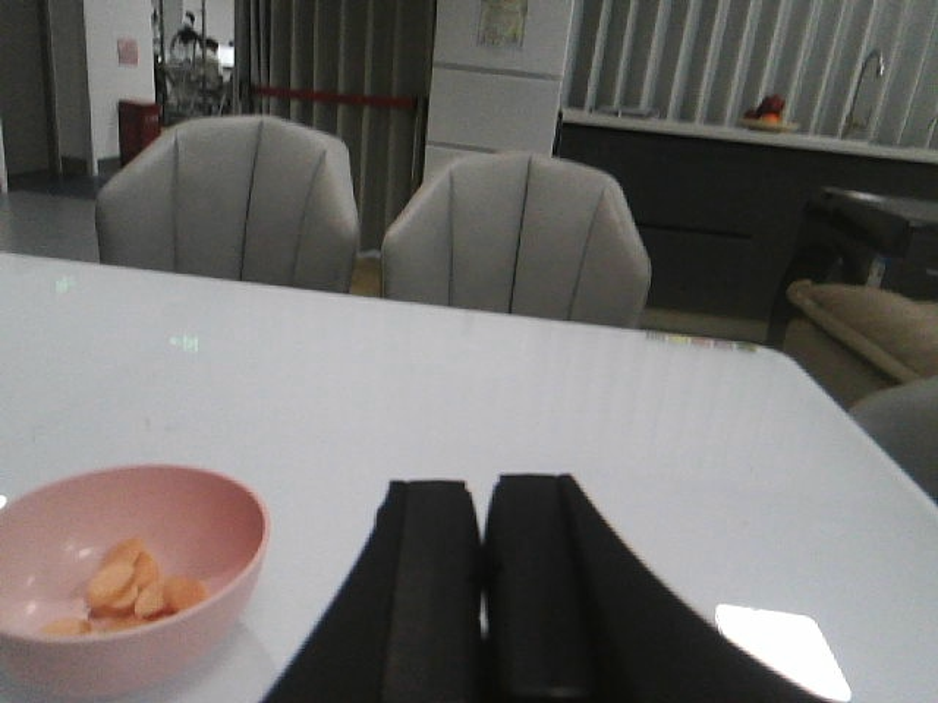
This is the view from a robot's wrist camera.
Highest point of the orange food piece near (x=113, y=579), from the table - 25 mm
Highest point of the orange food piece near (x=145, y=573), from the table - 24 mm
